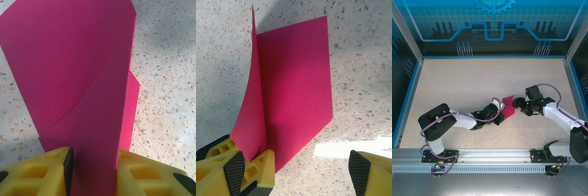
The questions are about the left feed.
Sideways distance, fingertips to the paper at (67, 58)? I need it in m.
0.016 m to the left
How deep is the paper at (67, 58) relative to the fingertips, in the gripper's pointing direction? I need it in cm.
4.3 cm
